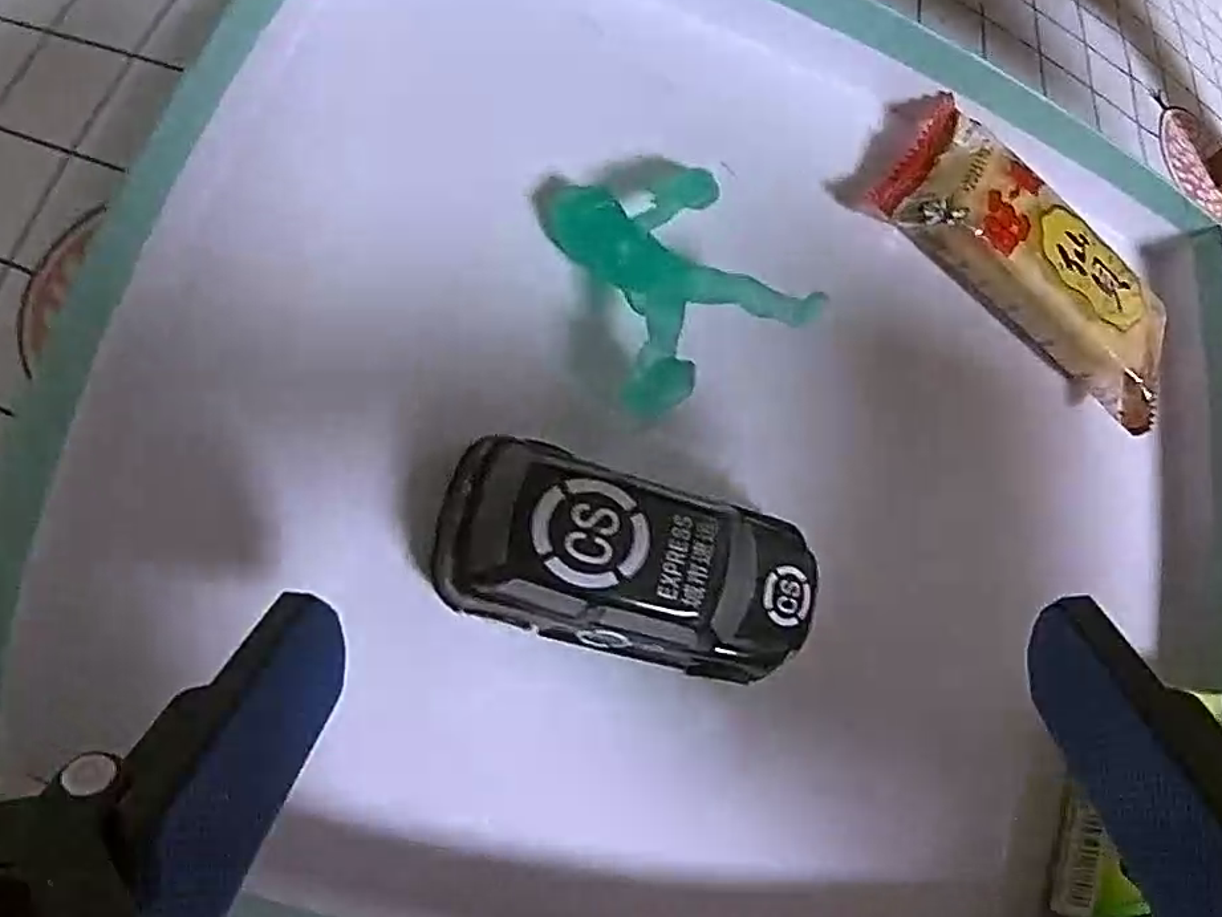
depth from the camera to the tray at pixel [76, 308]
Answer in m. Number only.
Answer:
0.122
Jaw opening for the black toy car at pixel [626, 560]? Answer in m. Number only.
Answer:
0.032
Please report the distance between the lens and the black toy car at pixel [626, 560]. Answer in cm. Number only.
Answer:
13.5
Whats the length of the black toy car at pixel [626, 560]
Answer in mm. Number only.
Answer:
71
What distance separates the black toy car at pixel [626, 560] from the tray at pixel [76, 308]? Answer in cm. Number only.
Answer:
11.4
